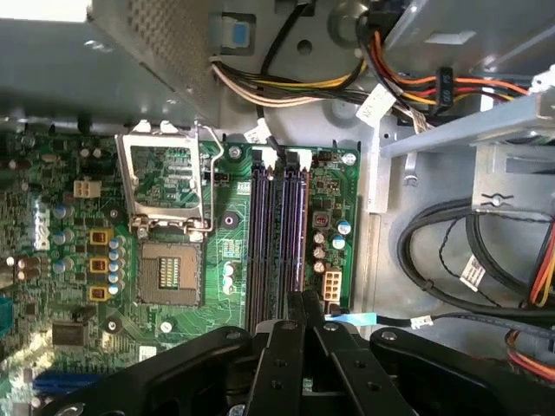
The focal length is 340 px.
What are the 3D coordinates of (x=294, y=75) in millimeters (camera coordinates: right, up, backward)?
(10, 88, -221)

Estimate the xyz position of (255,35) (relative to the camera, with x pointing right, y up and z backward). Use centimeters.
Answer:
(-1.5, 11.4, -22.0)

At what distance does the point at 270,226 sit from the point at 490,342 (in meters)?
0.174

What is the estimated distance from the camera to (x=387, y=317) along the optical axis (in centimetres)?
22.7

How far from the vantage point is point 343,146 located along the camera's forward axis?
226 millimetres

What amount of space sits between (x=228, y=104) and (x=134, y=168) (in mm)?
72

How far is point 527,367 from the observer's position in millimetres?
206

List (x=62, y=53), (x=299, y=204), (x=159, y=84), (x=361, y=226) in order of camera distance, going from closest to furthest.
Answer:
(x=62, y=53) → (x=159, y=84) → (x=299, y=204) → (x=361, y=226)

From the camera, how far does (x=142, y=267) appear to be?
0.724 ft

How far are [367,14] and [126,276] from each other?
20.6 centimetres

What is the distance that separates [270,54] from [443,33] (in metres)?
0.106

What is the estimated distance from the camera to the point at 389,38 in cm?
16.4

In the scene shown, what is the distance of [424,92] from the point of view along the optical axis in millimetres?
192

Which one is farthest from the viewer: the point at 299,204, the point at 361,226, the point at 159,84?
the point at 361,226

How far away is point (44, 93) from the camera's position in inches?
5.69

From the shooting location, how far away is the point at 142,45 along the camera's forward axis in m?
0.101

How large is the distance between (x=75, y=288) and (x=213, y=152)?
129 millimetres

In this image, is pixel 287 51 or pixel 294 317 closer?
pixel 294 317

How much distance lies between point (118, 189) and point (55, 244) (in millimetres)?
56

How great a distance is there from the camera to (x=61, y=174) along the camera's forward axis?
0.218 m

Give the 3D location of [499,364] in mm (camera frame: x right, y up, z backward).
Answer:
(148, -102, -226)

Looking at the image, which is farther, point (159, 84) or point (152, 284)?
point (152, 284)

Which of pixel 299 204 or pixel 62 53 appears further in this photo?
pixel 299 204
